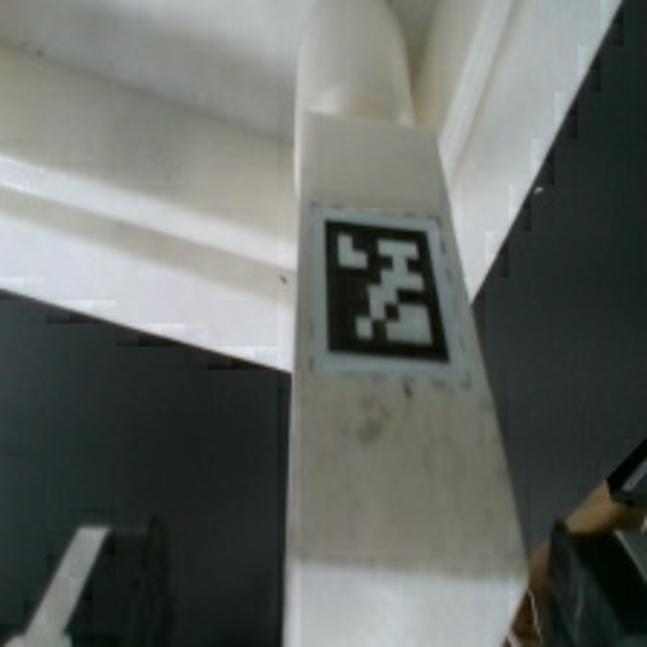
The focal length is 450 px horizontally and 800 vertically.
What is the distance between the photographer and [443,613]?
0.198 ft

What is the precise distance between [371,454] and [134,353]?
16.6 cm

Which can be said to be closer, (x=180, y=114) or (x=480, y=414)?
(x=480, y=414)

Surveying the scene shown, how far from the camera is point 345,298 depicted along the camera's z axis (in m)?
0.08

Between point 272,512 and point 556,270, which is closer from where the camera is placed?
point 556,270

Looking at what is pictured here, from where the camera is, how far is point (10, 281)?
0.470 ft

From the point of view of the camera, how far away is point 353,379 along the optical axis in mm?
70

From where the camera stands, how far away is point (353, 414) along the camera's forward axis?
0.220 ft

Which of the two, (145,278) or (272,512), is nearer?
(145,278)

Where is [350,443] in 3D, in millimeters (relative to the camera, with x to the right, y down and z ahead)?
(3, 10, 65)

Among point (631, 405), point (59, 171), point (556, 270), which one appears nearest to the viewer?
point (59, 171)

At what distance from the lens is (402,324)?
76mm

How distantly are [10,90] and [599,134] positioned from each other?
7.12 inches

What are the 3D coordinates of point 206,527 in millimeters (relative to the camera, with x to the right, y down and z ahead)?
(-75, 72, 281)

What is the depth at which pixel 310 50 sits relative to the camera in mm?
125

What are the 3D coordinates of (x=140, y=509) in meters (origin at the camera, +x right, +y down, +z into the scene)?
(-0.111, 0.063, 0.269)

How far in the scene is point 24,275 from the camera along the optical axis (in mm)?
142

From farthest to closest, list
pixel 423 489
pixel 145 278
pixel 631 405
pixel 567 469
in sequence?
pixel 567 469 → pixel 631 405 → pixel 145 278 → pixel 423 489

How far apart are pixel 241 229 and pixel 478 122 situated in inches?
2.63

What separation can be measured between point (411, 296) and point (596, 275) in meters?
0.14

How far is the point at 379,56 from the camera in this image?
11.7cm

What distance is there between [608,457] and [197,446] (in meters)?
0.22

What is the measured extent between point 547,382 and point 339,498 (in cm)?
18.8
